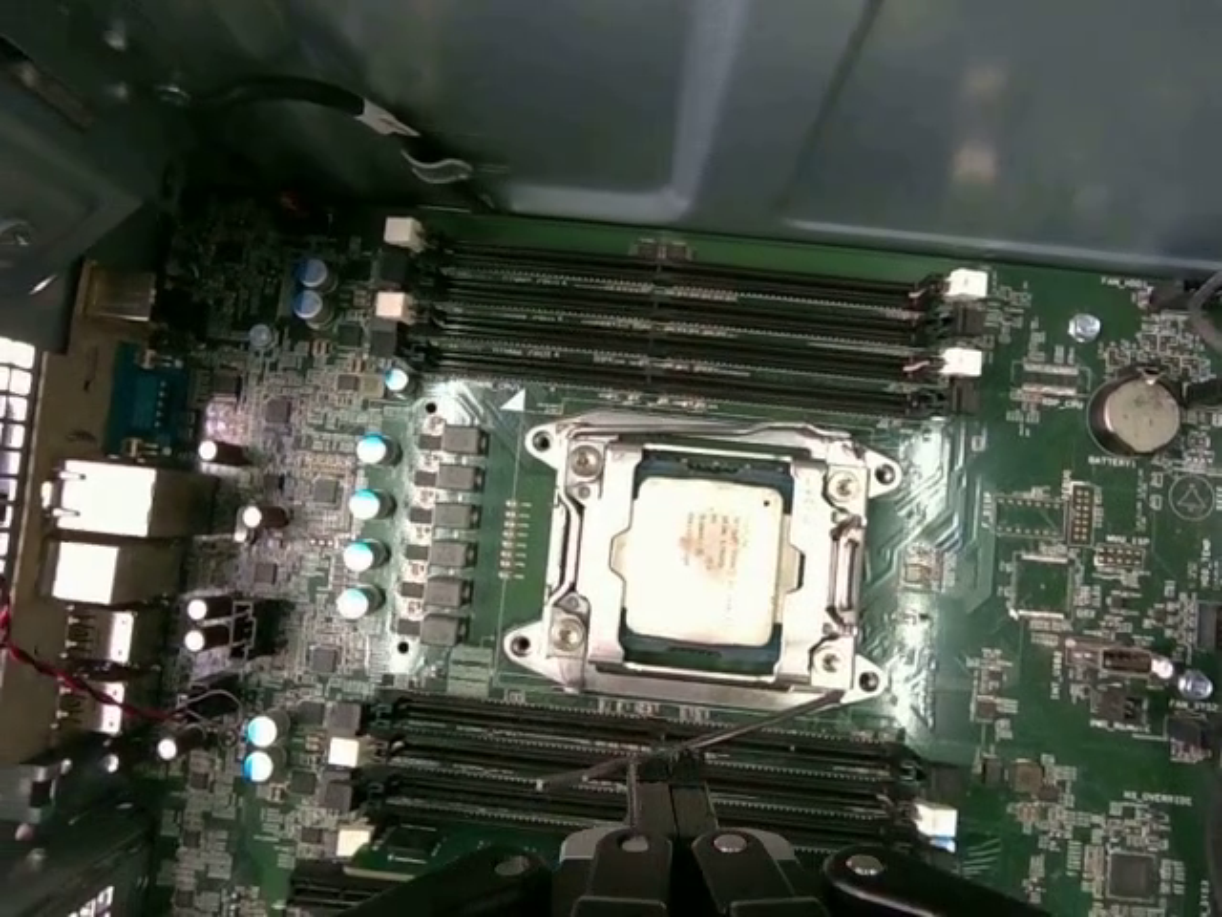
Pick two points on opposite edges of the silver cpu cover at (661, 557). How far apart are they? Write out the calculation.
Physical span ≈ 8.2 cm
Edges: (550, 548), (861, 574)
Apparent span = √((861 - 550)² + (574 - 548)²) = 312 px
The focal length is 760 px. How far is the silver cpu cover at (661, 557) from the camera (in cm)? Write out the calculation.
Distance = focal length × physical span / apparent span = 760 × 8.2 / 312 = 20.0 cm
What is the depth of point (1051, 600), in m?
0.204
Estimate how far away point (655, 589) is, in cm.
19.9
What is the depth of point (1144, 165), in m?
0.158
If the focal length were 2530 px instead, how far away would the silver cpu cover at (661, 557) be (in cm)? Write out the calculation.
Distance = focal length × physical span / apparent span = 2530 × 8.2 / 312 = 66.5 cm
